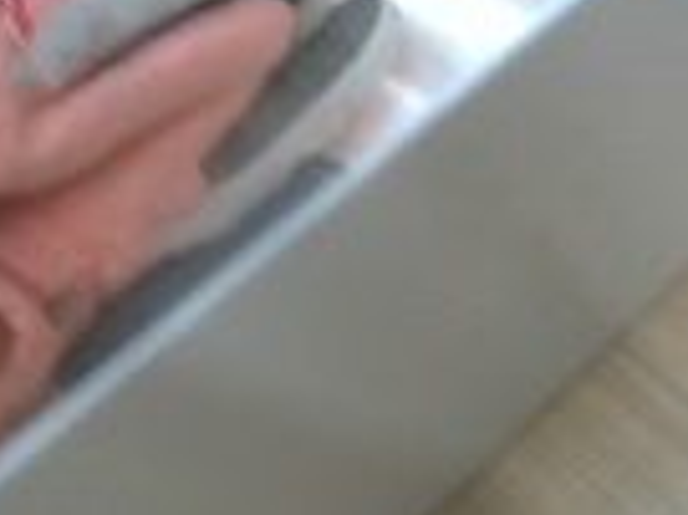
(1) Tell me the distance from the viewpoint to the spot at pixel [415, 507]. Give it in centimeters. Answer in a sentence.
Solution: The distance from the camera to the spot at pixel [415, 507] is 27.3 cm.
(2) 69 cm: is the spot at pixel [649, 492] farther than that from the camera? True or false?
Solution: false
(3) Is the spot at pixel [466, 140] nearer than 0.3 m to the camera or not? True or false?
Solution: true
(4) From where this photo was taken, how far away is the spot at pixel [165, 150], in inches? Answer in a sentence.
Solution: The estimated depth of the spot at pixel [165, 150] from the camera is 10.4 in.
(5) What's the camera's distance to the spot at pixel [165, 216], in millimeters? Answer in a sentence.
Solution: Relative to the camera, the spot at pixel [165, 216] sits at a depth of 273 mm.
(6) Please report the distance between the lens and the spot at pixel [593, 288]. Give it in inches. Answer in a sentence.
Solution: The camera sees the spot at pixel [593, 288] at a depth of 10.6 in.
